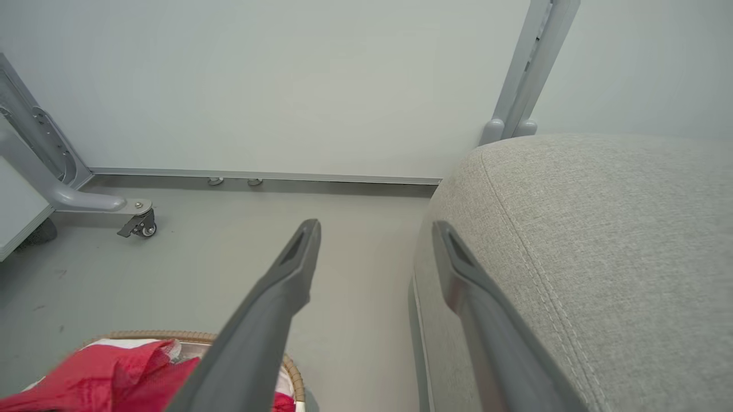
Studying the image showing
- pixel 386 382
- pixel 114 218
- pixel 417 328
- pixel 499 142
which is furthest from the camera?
pixel 114 218

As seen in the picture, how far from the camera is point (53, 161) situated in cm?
60.2

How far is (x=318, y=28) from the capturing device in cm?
46.6

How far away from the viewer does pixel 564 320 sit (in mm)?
172

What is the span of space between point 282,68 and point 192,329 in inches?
19.30

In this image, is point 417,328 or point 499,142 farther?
point 417,328

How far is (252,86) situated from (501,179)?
0.48 meters

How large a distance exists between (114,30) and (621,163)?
2.481ft

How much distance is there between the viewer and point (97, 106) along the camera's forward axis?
55.8 cm

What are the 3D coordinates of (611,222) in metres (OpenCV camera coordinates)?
(0.184, 0.013, 0.203)

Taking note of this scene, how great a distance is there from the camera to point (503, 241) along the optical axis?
23.1 centimetres

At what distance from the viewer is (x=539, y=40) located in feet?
1.56

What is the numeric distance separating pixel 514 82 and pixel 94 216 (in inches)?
39.02

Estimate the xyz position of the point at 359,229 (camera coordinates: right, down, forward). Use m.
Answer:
(-0.014, 0.057, 0.654)

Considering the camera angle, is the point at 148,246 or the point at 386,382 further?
the point at 148,246

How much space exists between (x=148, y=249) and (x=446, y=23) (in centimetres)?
73.9

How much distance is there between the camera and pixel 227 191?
741mm

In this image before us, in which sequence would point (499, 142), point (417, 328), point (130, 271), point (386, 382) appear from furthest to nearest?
1. point (130, 271)
2. point (417, 328)
3. point (386, 382)
4. point (499, 142)

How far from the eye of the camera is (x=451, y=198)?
1.030ft

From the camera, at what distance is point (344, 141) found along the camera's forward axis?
611 millimetres

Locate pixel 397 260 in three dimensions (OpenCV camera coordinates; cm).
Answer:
(6.8, 11.7, 59.2)

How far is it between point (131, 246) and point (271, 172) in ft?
1.13

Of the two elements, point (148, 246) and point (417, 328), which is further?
point (148, 246)
